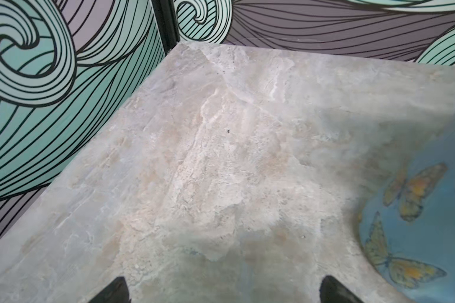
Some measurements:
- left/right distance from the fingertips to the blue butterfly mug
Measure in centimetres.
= right by 10.7
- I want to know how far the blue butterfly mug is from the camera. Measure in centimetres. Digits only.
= 10.1
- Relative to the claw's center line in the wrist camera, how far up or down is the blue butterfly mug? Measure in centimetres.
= up by 1.8
